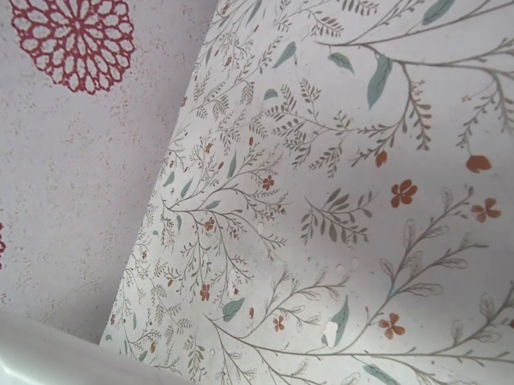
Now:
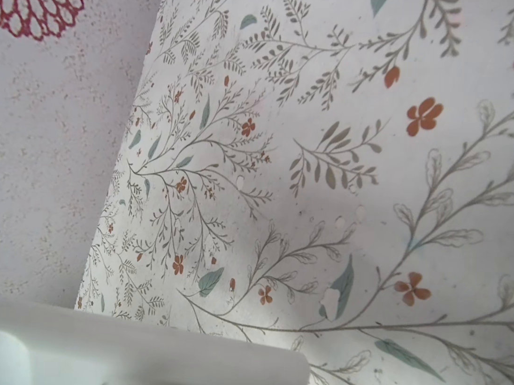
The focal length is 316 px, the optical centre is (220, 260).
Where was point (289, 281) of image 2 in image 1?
[298, 313]
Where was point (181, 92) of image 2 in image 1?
[212, 144]
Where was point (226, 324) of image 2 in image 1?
[246, 346]
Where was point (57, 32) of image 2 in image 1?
[106, 87]
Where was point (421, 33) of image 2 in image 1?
[403, 128]
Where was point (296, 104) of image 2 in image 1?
[308, 169]
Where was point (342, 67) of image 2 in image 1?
[344, 145]
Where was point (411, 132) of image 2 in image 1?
[394, 204]
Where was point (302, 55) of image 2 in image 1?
[313, 130]
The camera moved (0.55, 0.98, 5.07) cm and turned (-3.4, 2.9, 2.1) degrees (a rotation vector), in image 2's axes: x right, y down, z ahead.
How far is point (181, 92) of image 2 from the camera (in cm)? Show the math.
Same point in image 1: (212, 144)
Lens distortion: small, but non-square pixels can throw off triangulation
Estimated depth ≈ 34.2 cm
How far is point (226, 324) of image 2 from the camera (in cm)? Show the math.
Same point in image 1: (246, 346)
Lens distortion: small, but non-square pixels can throw off triangulation
Estimated depth ≈ 23.2 cm
